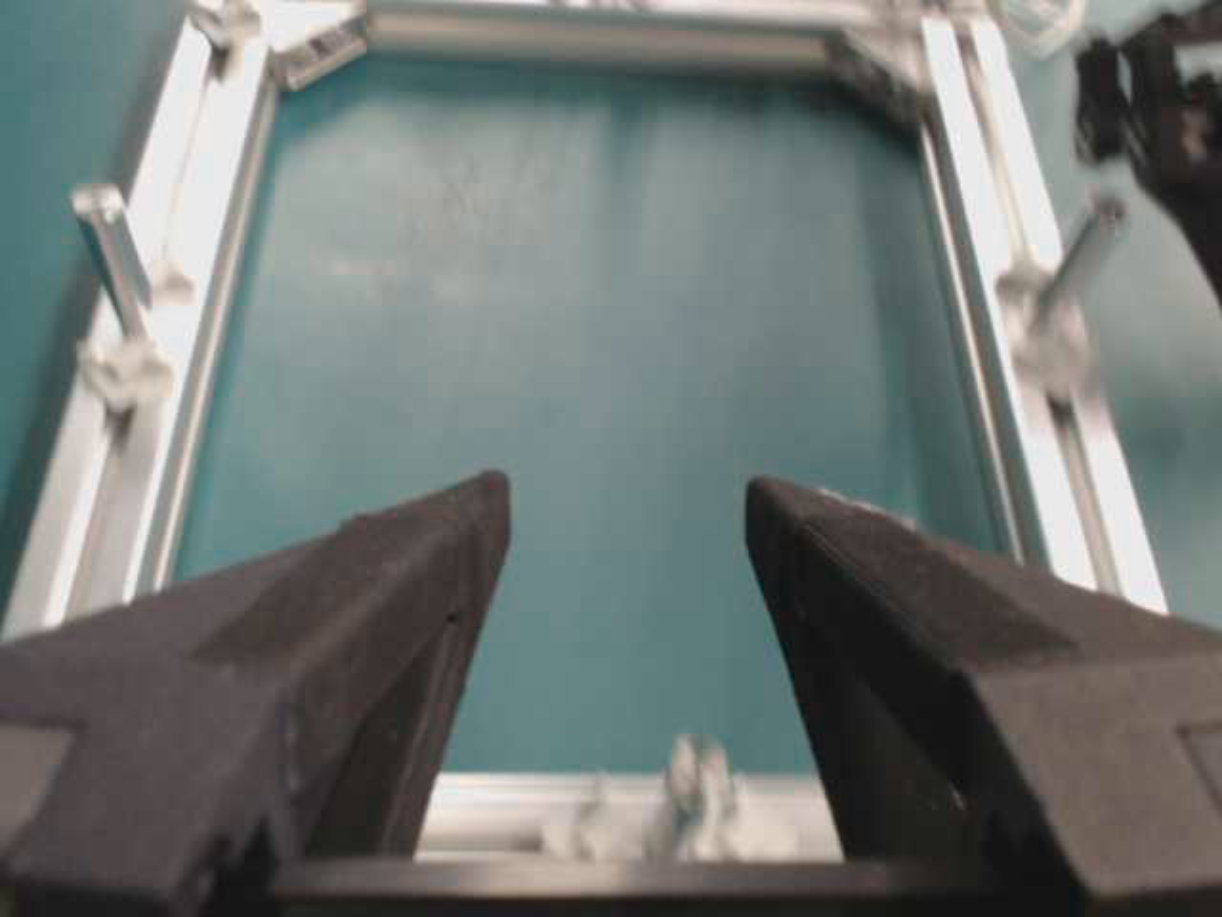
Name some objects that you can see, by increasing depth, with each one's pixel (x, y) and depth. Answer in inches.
- silver aluminum frame: [468, 816], 11.3 in
- metal peg: [98, 209], 12.3 in
- silver aluminum frame: [105, 530], 12.9 in
- metal peg: [1102, 222], 13.4 in

